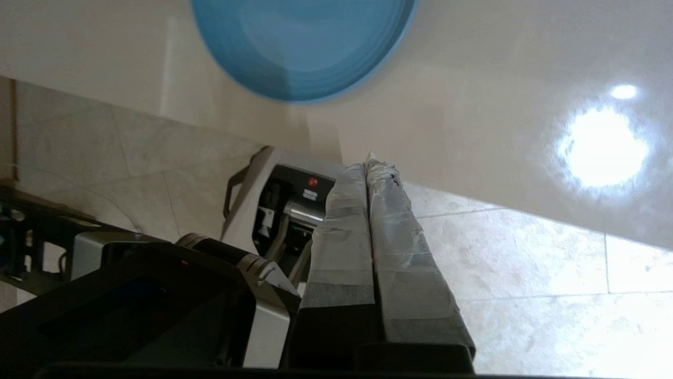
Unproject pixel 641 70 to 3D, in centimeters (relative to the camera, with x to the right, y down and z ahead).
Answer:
(21.4, -8.3, 23.8)

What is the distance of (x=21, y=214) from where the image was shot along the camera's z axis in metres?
0.553

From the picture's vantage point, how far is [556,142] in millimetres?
261

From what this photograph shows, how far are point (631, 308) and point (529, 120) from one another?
1242 millimetres

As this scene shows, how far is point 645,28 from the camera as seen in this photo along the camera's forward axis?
233mm

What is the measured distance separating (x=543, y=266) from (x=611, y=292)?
0.217 m

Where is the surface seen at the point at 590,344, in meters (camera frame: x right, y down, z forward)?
(0.873, 0.536, 1.161)

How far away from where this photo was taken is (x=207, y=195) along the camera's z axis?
4.837 ft

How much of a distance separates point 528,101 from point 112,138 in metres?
1.759

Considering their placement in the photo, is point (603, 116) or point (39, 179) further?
point (39, 179)

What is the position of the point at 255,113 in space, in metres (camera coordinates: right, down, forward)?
(-0.076, -0.069, 0.314)

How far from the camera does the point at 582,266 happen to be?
3.639 feet

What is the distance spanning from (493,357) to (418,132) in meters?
1.317

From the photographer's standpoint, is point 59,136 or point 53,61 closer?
point 53,61

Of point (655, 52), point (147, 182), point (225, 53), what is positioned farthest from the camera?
point (147, 182)

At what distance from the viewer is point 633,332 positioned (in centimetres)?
111.0

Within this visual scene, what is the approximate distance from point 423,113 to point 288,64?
124 millimetres

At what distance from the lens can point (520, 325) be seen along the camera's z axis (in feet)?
3.995

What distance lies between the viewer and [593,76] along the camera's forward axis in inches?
9.66

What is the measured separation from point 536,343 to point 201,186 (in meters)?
1.449

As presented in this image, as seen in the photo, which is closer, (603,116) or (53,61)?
(603,116)

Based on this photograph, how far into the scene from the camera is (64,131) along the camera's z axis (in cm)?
162.5

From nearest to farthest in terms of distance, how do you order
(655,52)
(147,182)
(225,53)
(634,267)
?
1. (655,52)
2. (225,53)
3. (634,267)
4. (147,182)
